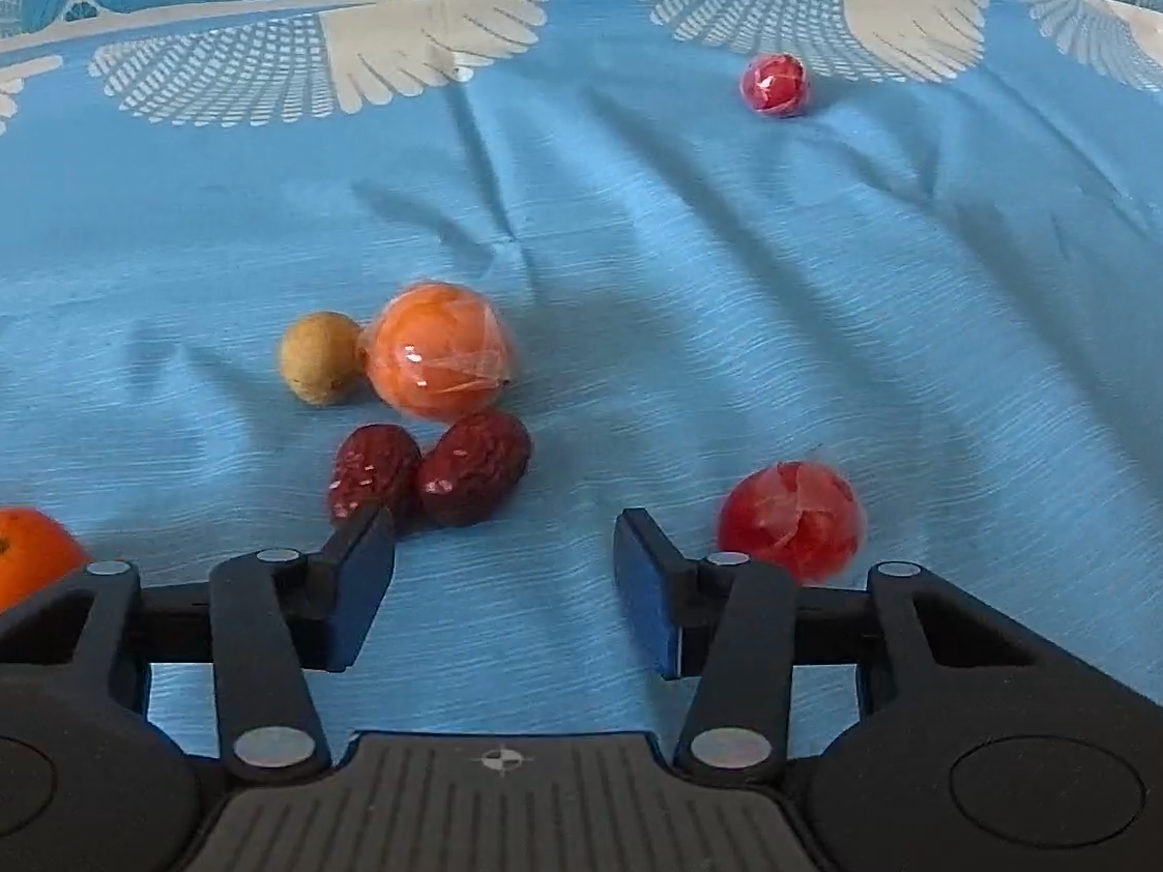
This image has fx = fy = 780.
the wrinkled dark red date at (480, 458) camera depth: 0.18 meters
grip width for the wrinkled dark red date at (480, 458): 0.02 meters
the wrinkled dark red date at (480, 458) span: 0.03 meters
